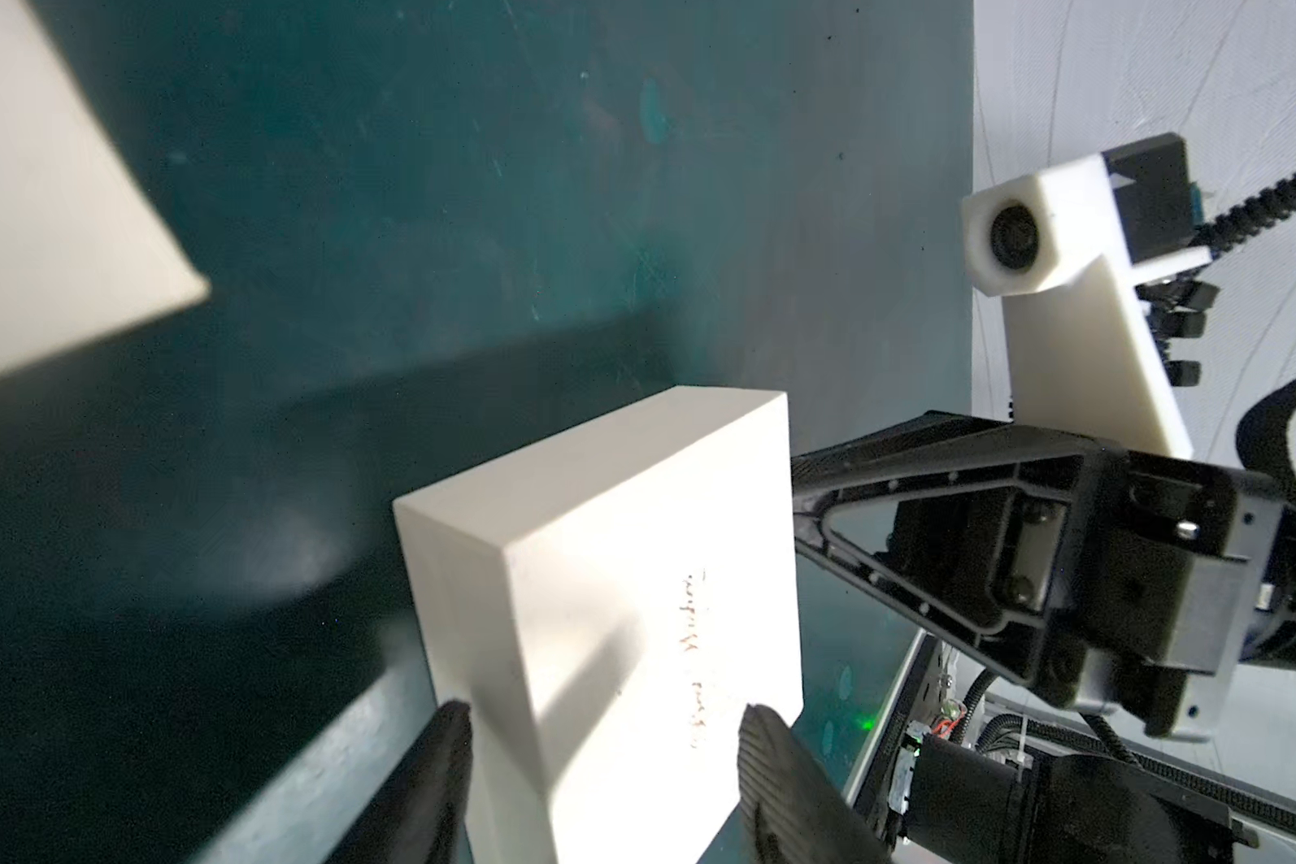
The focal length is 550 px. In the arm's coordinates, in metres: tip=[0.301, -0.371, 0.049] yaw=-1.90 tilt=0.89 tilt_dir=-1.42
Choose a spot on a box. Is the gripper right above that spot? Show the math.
Box: pixel (596, 582)
Spot straight below the gripper: (602, 733)
Gap right in the picture ≈ -0.001 m
Gap up in the picture ≈ 0.026 m
Picture right, in the arm's axes = (cos(yaw), sin(yaw)) = (cos(-1.90), sin(-1.90)) = (-0.323, -0.946)
Picture up, in the arm's axes = (-sin(yaw), cos(yaw)) = (0.946, -0.323)
Move = gap right · picture right + gap up · picture up = -0.001 · (-0.323, -0.946) + 0.026 · (0.946, -0.323) = (0.025, -0.007) m
Goal = tip + move = (0.301, -0.371) + (0.025, -0.007) = (0.326, -0.378) m
Length of the move = √(0.025² + (-0.007)²) = 0.026 m
Lined up (within 0.02 m)? 0.026 ≥ 0.02, so no
